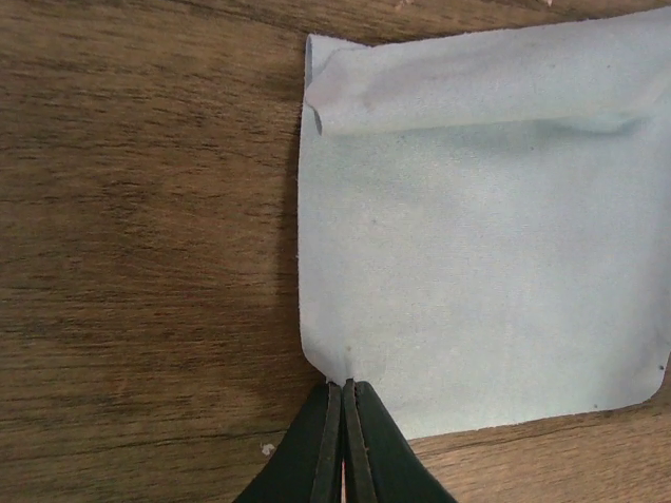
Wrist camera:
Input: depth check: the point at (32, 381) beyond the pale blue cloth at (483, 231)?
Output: No
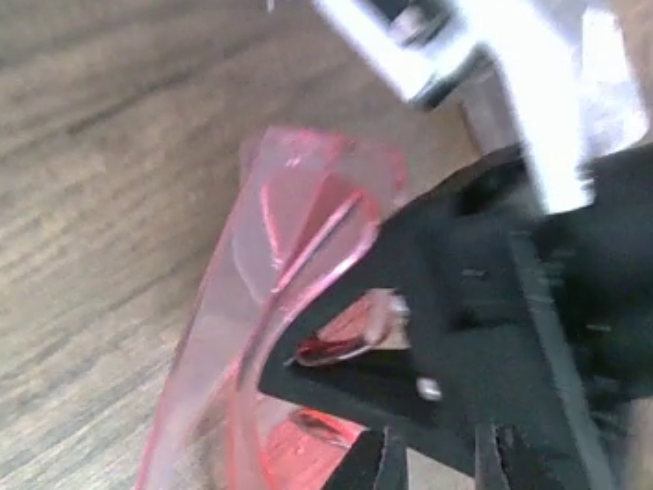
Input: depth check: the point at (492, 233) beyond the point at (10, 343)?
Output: No
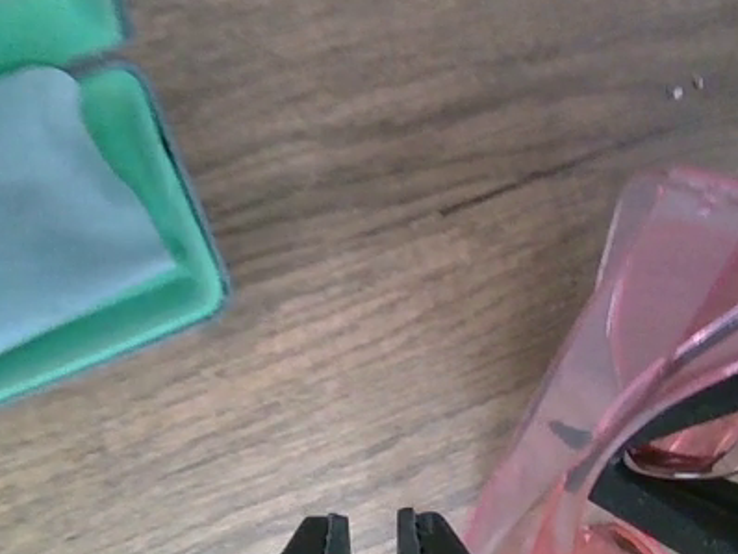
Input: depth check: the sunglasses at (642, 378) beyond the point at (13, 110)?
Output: No
